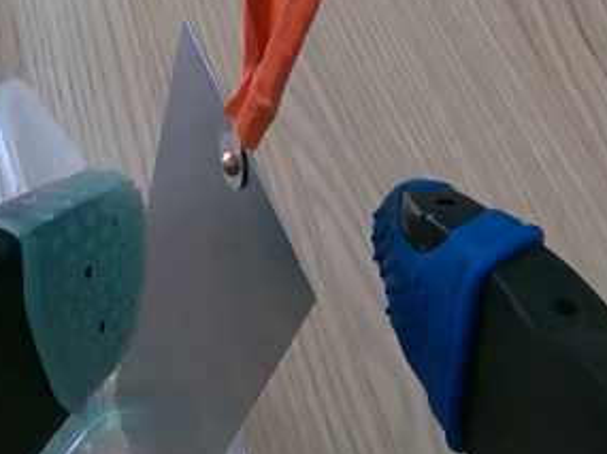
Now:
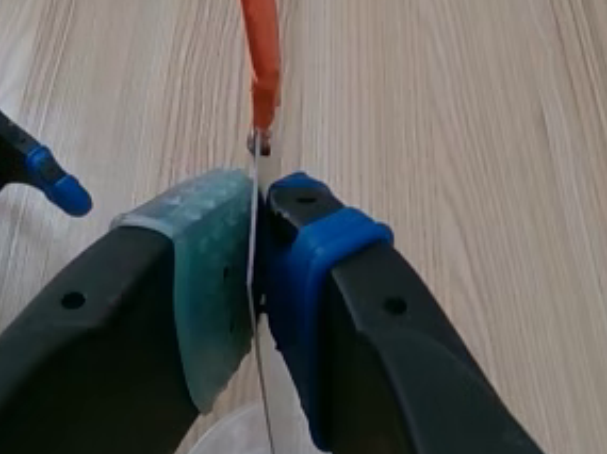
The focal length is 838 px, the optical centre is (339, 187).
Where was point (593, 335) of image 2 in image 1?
[455, 17]
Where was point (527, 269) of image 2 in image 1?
out of view
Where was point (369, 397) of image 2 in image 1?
on the gripper
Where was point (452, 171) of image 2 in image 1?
out of view
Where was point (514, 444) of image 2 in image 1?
on the gripper
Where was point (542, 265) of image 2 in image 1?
out of view
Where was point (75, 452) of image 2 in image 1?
on the gripper
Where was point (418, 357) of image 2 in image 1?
on the gripper
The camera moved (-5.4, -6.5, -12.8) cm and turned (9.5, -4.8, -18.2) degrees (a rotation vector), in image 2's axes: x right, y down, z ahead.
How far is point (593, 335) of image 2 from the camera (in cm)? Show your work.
Match in image 1: (455, 17)
Lens distortion: small
Without the rotation = (455, 17) rotated by (-9.5, 4.8, 18.2) degrees = (550, 210)
Disparity in y = 210 - 335 = -125 px
Pixels from centre = 210 - 187 = 23 px
Depth = (focal length * move down - pixels from centre * move ahead) / disparity = (838 * (-6.5) - 23 * (-12.8)) / (-125) = (-5447 - (-294.4)) / (-125) = -5152.6 / (-125) = 41.2 cm
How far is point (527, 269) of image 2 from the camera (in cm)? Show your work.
Match in image 1: out of view, so can't triangulate
Depth: about 43.1 cm
